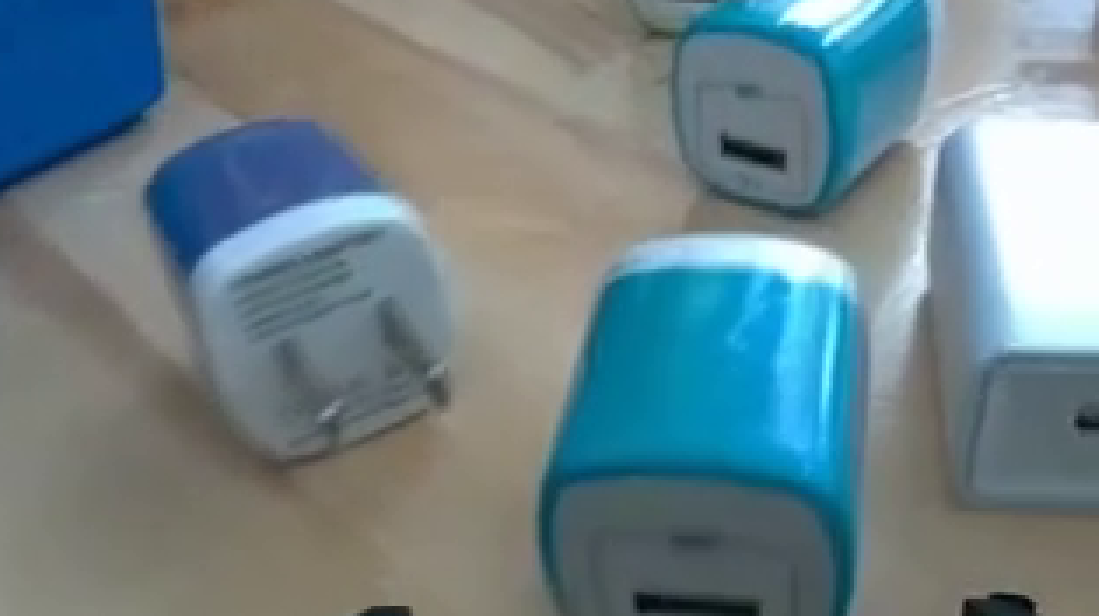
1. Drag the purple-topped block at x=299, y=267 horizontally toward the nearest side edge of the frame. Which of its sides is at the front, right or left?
left
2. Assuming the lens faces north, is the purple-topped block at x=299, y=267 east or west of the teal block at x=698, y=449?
west
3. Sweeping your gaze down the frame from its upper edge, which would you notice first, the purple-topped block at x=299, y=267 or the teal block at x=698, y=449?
the purple-topped block
